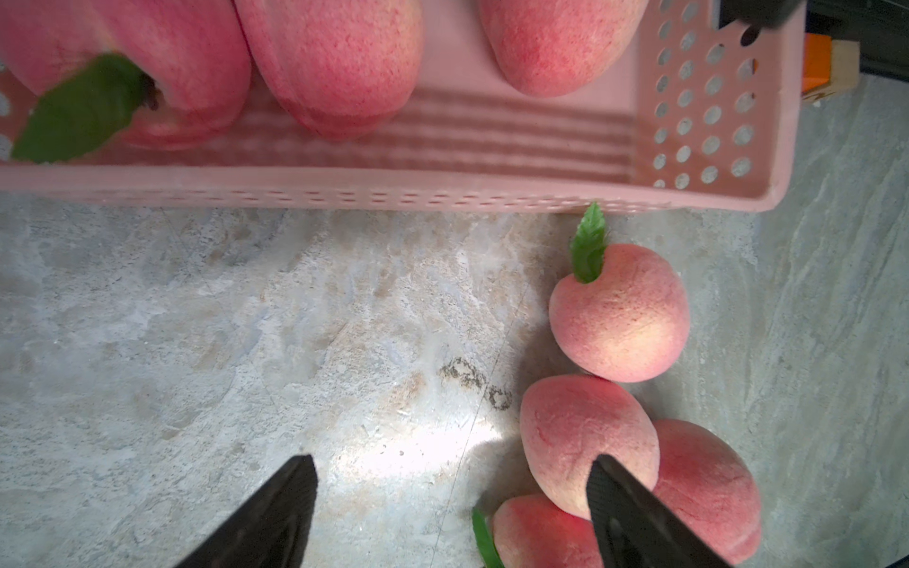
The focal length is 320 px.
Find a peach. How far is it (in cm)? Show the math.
Pixel: (584, 433)
Edge pixels: (529, 467), (643, 410)
Size in pixels = sqrt((643 - 529)^2 + (467 - 410)^2) = 127 px
Real size: about 7.0 cm
Depth = focal length * real size / size in pixels = 320 * 7.0 / 127 = 17.6 cm
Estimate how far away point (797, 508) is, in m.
0.300
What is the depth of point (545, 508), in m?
0.193
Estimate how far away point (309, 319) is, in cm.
18.2
